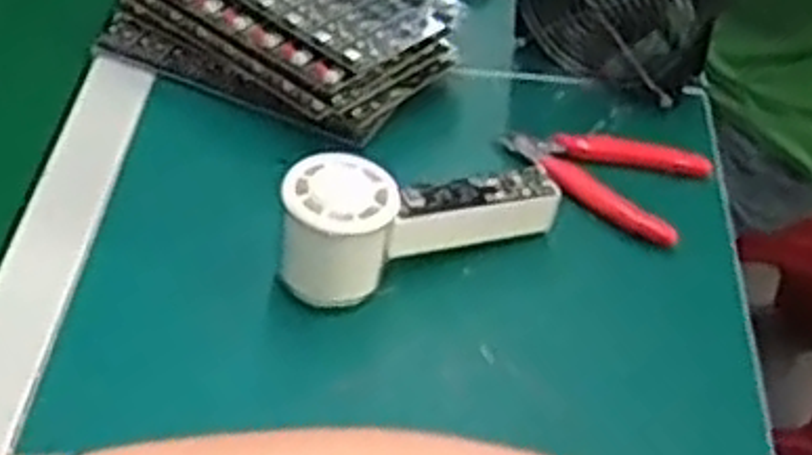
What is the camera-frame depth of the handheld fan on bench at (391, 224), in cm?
62.0
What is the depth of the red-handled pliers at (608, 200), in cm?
68.5
